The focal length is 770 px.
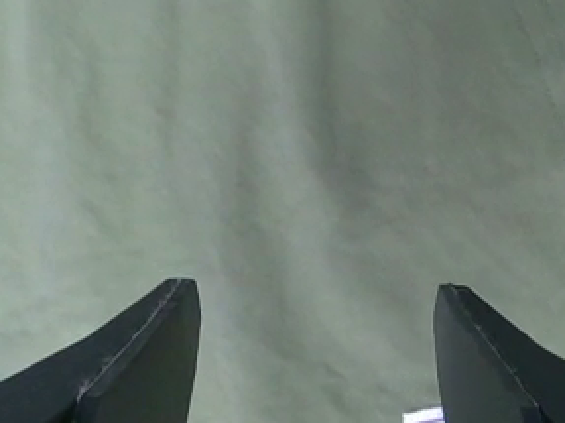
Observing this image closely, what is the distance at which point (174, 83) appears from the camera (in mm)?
223

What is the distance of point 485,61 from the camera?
183mm

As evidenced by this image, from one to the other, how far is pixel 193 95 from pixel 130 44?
0.080 feet

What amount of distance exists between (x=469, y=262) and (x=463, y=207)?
0.015 m

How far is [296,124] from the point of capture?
0.210 m

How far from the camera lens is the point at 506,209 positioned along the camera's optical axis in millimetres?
192

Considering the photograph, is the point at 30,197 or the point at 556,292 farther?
the point at 30,197

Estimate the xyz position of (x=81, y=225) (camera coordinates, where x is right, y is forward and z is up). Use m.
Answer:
(-0.066, 0.257, -0.004)

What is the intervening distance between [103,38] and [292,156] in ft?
0.221

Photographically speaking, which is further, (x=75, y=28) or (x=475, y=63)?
(x=75, y=28)

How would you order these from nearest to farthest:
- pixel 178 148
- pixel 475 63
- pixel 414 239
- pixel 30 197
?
pixel 475 63 → pixel 414 239 → pixel 178 148 → pixel 30 197

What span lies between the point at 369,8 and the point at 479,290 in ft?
0.257

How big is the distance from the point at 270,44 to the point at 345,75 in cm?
2.2

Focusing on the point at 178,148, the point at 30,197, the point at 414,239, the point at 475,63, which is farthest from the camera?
the point at 30,197

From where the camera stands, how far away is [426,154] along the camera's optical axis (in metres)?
0.197

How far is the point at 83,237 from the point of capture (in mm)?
258

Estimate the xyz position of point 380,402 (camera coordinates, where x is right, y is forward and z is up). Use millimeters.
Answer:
(29, 227, -56)

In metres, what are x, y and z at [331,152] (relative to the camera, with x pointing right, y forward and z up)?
(0.013, 0.208, 0.016)

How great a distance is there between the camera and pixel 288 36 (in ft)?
0.665

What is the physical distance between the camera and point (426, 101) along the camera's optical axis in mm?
192

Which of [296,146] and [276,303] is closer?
[296,146]

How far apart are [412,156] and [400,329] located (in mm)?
51

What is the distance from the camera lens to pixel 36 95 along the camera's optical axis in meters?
0.247
